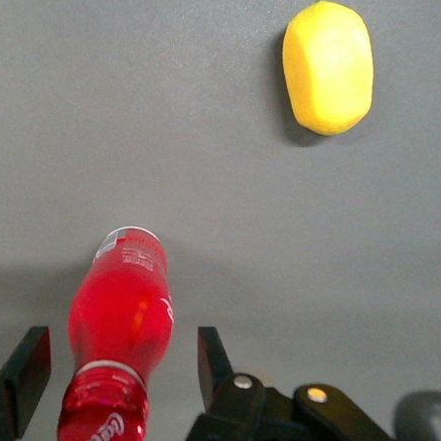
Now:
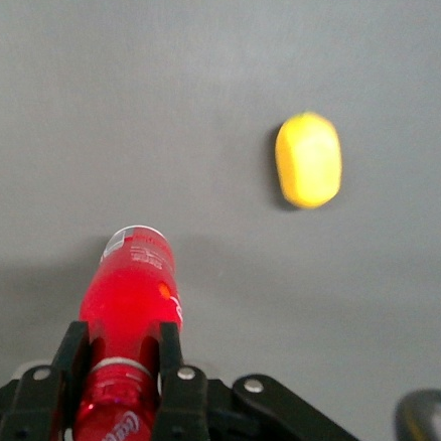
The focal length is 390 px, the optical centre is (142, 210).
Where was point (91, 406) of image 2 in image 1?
moved
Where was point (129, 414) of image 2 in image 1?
moved
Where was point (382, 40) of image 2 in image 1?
out of view
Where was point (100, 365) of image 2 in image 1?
moved
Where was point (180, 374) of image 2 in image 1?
on the gripper
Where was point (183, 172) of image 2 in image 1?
[161, 97]
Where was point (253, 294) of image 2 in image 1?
[258, 257]
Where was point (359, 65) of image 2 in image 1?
out of view
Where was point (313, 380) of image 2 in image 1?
[340, 368]
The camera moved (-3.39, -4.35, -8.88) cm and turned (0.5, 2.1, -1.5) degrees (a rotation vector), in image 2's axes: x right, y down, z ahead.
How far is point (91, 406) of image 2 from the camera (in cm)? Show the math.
In image 1: it moved, so can't triangulate
Depth ~ 11.6 cm
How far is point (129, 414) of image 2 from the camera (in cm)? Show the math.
In image 1: it moved, so can't triangulate
Depth ~ 11.3 cm
